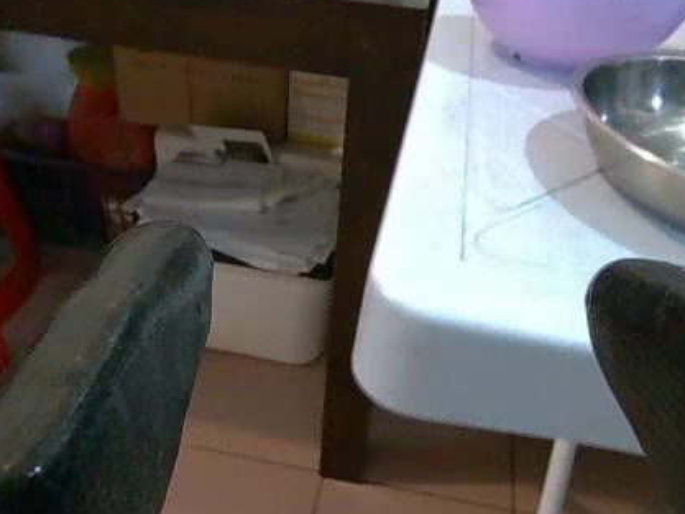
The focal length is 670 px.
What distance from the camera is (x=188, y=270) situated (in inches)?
3.53

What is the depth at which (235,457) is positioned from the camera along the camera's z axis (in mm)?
986

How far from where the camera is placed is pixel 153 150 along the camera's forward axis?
1245 millimetres

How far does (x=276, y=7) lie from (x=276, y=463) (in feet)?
2.184

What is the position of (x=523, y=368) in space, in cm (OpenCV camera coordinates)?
(5.3, 3.3, 19.5)

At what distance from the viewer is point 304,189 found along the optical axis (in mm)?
1092

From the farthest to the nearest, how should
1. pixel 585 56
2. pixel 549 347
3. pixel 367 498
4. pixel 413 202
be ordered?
pixel 367 498 > pixel 585 56 > pixel 413 202 > pixel 549 347

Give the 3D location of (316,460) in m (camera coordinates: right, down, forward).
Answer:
(-0.037, 0.298, 0.994)

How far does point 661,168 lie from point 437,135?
0.099m

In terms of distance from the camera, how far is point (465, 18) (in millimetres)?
462

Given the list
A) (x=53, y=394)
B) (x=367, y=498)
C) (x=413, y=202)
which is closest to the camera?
(x=53, y=394)

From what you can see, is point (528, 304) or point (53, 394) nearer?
point (53, 394)

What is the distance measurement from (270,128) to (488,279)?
100.1 cm

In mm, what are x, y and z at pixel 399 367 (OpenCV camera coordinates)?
(18, 34, 211)

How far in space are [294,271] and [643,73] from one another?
0.751 m

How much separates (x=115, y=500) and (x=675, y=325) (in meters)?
0.066

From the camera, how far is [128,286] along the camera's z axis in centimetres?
7.9

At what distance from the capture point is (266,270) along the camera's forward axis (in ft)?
3.373

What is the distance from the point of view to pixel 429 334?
19.9cm

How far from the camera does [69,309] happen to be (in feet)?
0.245

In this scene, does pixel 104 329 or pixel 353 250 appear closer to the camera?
pixel 104 329

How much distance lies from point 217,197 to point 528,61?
0.737 metres

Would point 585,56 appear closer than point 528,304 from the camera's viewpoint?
No
